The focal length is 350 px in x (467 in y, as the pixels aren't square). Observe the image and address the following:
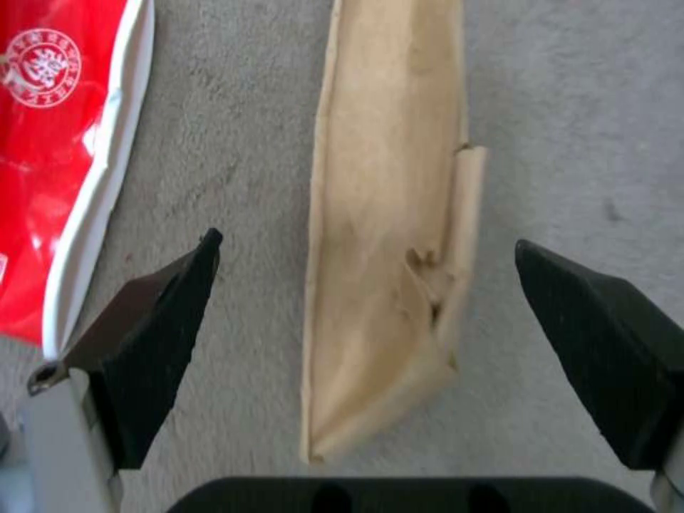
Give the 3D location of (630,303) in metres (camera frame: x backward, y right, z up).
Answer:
(-0.083, 0.069, -0.008)

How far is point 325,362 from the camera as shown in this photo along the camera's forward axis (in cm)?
16.2

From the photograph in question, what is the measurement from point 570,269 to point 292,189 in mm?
145

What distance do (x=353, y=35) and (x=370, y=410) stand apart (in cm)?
13.8

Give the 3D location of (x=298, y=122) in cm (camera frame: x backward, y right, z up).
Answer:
(-21.0, -2.7, 6.1)

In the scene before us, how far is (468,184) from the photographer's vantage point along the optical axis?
153 mm

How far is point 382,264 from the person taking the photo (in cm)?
15.9

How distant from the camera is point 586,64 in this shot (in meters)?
0.229

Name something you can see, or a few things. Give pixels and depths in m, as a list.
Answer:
- red-and-white carton [50,143]: 0.184 m
- tan bag [385,285]: 0.157 m

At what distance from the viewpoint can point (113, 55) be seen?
0.193 metres

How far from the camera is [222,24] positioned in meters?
0.215

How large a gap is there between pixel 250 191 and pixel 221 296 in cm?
4.7

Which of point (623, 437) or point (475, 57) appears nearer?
point (623, 437)

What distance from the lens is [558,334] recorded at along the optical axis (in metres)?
0.101

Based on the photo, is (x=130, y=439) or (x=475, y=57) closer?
(x=130, y=439)

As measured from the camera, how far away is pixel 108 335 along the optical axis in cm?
7.8

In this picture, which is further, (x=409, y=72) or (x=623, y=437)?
(x=409, y=72)

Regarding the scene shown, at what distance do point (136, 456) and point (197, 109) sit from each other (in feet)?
0.550
